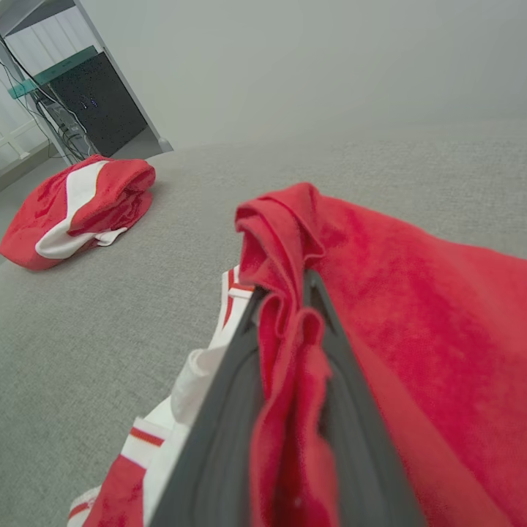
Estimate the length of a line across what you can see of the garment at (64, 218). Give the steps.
True size ≈ 18.3 cm
Edges: (0, 252), (154, 172)
Size in the image = √((154 - 0)² + (252 - 172)²) = 174 px
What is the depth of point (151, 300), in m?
0.258
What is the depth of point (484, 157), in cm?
25.6
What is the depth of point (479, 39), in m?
0.483
